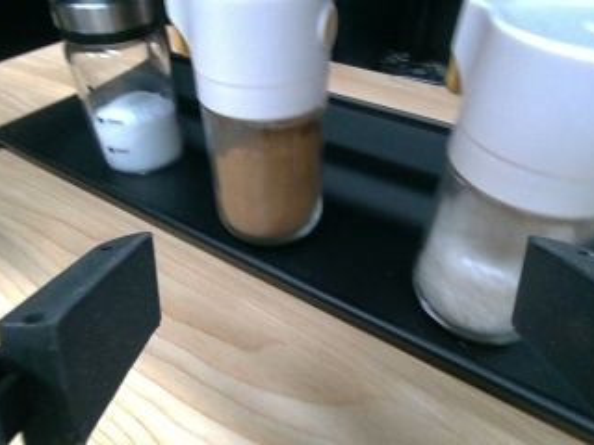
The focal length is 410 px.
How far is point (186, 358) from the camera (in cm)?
17.9
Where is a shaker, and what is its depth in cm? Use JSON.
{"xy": [572, 71], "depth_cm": 9.6}
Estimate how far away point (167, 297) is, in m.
0.203
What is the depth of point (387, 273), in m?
0.203
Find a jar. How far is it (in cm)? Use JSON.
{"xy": [114, 32], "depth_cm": 21.1}
